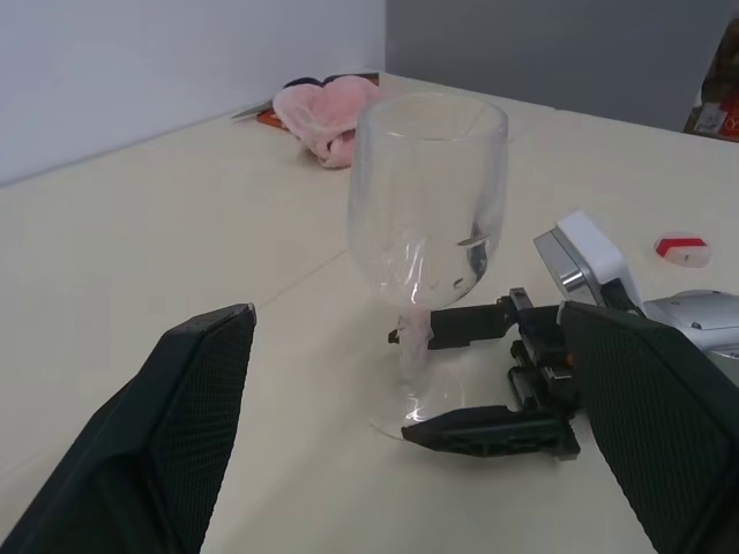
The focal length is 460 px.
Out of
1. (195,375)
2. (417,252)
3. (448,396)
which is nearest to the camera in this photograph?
(195,375)

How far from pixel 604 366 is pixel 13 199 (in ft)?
1.98

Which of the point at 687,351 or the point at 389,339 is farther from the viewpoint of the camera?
the point at 389,339

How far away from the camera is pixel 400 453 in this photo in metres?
0.25

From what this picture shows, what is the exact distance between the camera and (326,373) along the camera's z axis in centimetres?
29.4

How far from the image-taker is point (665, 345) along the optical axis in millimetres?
72

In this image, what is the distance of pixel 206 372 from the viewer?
74 millimetres

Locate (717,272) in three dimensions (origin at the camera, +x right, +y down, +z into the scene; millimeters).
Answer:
(273, -1, 363)

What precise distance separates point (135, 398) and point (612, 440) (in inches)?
3.14

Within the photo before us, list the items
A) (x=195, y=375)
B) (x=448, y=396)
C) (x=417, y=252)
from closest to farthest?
(x=195, y=375) → (x=417, y=252) → (x=448, y=396)

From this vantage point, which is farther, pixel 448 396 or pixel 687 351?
pixel 448 396

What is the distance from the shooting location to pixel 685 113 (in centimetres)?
78.4

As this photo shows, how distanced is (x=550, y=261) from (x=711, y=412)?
0.18 m

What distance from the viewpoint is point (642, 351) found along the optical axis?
7.4cm

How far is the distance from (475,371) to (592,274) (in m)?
0.10

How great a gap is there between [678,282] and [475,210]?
27.3cm

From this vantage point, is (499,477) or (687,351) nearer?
(687,351)

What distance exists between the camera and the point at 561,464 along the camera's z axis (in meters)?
0.24

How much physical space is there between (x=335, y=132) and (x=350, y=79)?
0.495 ft

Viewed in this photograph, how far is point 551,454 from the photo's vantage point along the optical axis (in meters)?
0.23

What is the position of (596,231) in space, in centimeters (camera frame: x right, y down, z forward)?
(10.9, -2.1, 22.4)

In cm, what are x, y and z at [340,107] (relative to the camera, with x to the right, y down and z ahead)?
(-4.3, -21.3, 58.4)

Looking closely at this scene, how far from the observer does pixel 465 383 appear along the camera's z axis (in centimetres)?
28.3
